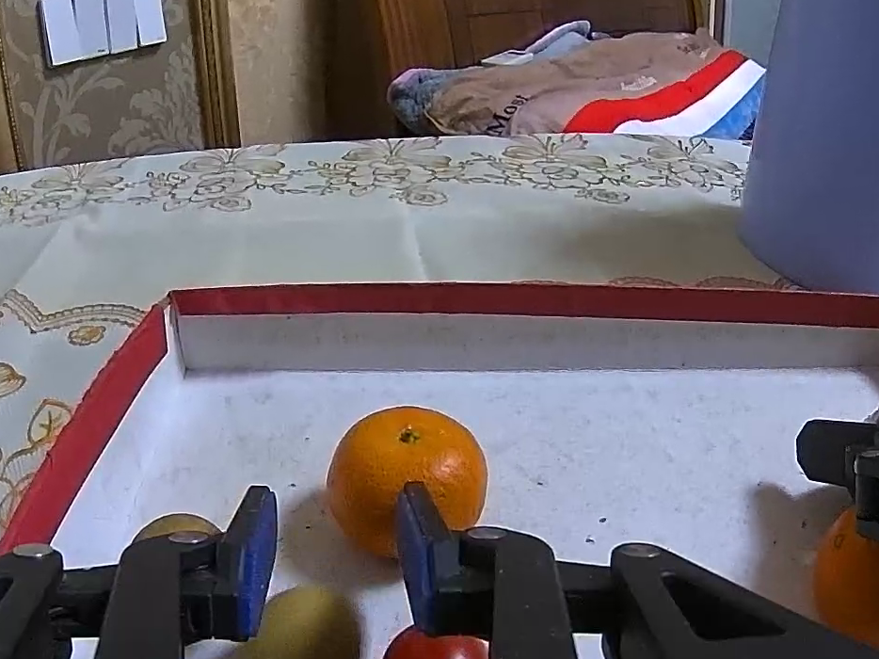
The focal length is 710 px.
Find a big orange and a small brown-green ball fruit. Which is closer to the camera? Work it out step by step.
Big orange: at (398, 445), depth: about 17.8 cm
Small brown-green ball fruit: at (304, 649), depth: about 14.5 cm
Compare the depths: 14.5 < 17.8
Closer: small brown-green ball fruit
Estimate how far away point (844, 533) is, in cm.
14.3
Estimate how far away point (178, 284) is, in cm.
33.8
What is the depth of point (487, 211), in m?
0.400
